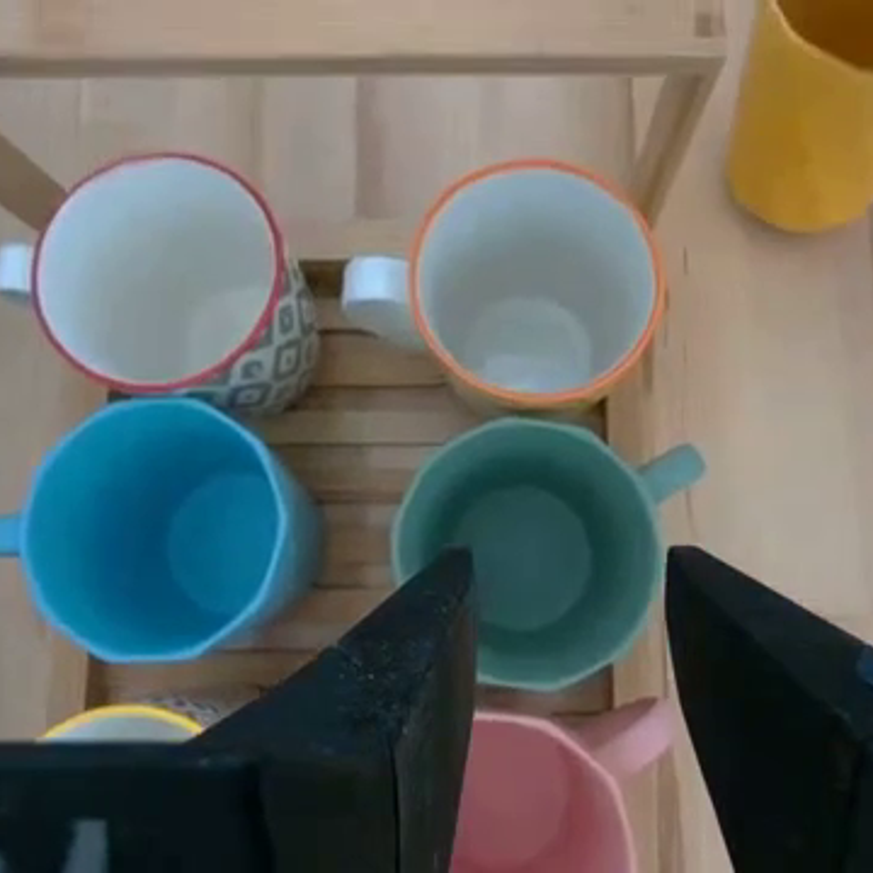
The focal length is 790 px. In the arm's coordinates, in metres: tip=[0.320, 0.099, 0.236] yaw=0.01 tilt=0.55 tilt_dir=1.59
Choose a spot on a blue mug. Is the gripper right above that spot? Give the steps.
Blue mug: pixel (163, 534)
Spot straight below the gripper: (536, 589)
Offset right in the picture: about -0.162 m
Offset up in the picture: about 0.024 m
Picture right, in the arm's axes = (cos(yaw), sin(yaw)) = (cos(0.01), sin(0.01)) = (1.000, 0.010)
Picture up, in the arm's axes = (-sin(yaw), cos(yaw)) = (-0.010, 1.000)
Move = offset right * picture right + offset up * picture up = -0.162 * (1.000, 0.010) + 0.024 * (-0.010, 1.000) = (-0.162, 0.022) m
Goal = tip + move = (0.320, 0.099) + (-0.162, 0.022) = (0.158, 0.121) m
Distance to move = sqrt((-0.162)^2 + 0.022^2) = 0.163 m
Lined up (within 0.02 m)? 0.163 >= 0.02, so no
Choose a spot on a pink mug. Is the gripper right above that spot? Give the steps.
Pink mug: pixel (541, 808)
Spot straight below the gripper: (536, 589)
Offset right in the picture: about 0.002 m
Offset up in the picture: about -0.091 m
Picture right, in the arm's axes = (cos(yaw), sin(yaw)) = (cos(0.01), sin(0.01)) = (1.000, 0.010)
Picture up, in the arm's axes = (-sin(yaw), cos(yaw)) = (-0.010, 1.000)
Move = offset right * picture right + offset up * picture up = 0.002 * (1.000, 0.010) + (-0.091) * (-0.010, 1.000) = (0.003, -0.091) m
Goal = tip + move = (0.320, 0.099) + (0.003, -0.091) = (0.323, 0.008) m
Distance to move = sqrt(0.003^2 + (-0.091)^2) = 0.091 m
Lined up (within 0.02 m)? 0.091 >= 0.02, so no
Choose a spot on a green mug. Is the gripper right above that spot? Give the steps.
Green mug: pixel (529, 495)
Spot straight below the gripper: (536, 589)
Offset right in the picture: about -0.003 m
Offset up in the picture: about 0.041 m
Picture right, in the arm's axes = (cos(yaw), sin(yaw)) = (cos(0.01), sin(0.01)) = (1.000, 0.010)
Picture up, in the arm's axes = (-sin(yaw), cos(yaw)) = (-0.010, 1.000)
Move = offset right * picture right + offset up * picture up = -0.003 * (1.000, 0.010) + 0.041 * (-0.010, 1.000) = (-0.003, 0.041) m
Goal = tip + move = (0.320, 0.099) + (-0.003, 0.041) = (0.317, 0.140) m
Distance to move = sqrt((-0.003)^2 + 0.041^2) = 0.041 m
Lined up (within 0.02 m)? 0.041 >= 0.02, so no
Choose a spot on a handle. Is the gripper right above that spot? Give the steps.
Handle: pixel (675, 469)
Spot straight below the gripper: (536, 589)
Offset right in the picture: about 0.047 m
Offset up in the picture: about 0.042 m
Picture right, in the arm's axes = (cos(yaw), sin(yaw)) = (cos(0.01), sin(0.01)) = (1.000, 0.010)
Picture up, in the arm's axes = (-sin(yaw), cos(yaw)) = (-0.010, 1.000)
Move = offset right * picture right + offset up * picture up = 0.047 * (1.000, 0.010) + 0.042 * (-0.010, 1.000) = (0.047, 0.042) m
Goal = tip + move = (0.320, 0.099) + (0.047, 0.042) = (0.367, 0.141) m
Distance to move = sqrt(0.047^2 + 0.042^2) = 0.063 m
Lined up (within 0.02 m)? 0.063 >= 0.02, so no
